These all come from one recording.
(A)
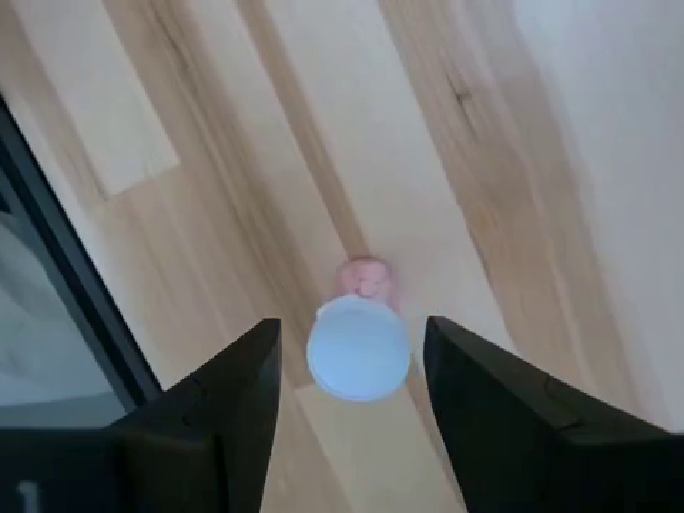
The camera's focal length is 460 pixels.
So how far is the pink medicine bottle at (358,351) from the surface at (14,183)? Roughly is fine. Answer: 15 centimetres
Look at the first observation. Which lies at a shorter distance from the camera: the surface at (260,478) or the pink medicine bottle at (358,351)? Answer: The surface at (260,478)
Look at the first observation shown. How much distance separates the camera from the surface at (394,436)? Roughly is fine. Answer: 19 centimetres
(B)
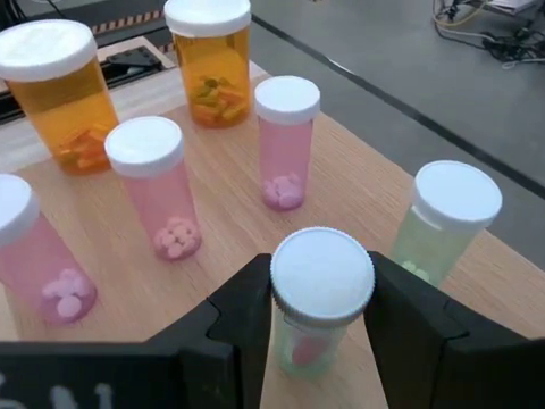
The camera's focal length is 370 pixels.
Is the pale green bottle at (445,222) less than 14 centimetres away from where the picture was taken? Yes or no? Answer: Yes
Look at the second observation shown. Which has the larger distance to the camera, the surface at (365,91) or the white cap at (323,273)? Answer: The surface at (365,91)
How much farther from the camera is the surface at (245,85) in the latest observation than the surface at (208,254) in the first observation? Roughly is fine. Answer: 5 centimetres
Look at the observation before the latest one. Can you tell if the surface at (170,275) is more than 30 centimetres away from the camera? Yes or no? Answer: No
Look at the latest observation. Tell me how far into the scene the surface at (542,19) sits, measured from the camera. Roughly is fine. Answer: 248 centimetres
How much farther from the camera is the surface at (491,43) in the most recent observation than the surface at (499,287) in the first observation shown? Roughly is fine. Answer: 218 centimetres
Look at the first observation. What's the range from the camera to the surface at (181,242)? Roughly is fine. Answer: 17 centimetres
